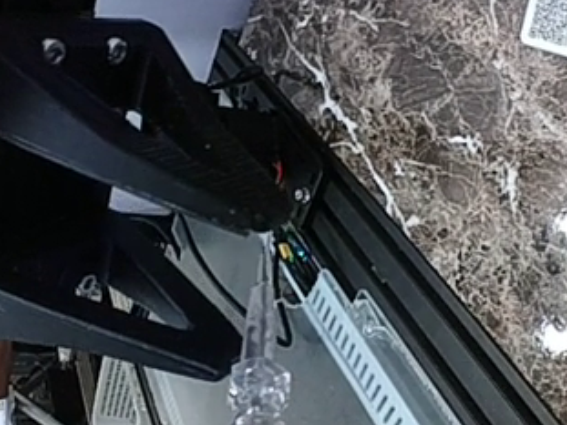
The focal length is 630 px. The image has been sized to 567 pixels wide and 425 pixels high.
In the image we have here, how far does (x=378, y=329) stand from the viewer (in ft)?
1.481

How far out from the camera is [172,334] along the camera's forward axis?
14.3 cm

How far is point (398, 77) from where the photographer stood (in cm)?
45.2

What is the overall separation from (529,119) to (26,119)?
30.0 centimetres

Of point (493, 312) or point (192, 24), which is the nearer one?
point (493, 312)

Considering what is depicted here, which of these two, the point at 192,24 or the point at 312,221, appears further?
the point at 192,24

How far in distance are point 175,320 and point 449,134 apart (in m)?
0.295

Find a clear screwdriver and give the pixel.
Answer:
[268,414]

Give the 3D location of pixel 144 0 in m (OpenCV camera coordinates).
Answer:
(-0.160, -0.243, 0.681)

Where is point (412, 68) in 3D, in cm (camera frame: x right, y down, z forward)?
(9.4, -10.3, 43.7)

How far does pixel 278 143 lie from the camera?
0.585 m

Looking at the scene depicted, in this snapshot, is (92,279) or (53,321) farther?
(92,279)

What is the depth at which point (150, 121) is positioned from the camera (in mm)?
157

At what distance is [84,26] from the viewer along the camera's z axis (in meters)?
0.146

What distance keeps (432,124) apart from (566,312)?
162 millimetres

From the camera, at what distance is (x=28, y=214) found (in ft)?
0.547

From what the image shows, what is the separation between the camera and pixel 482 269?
1.223 feet

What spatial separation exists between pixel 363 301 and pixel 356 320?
1.9cm
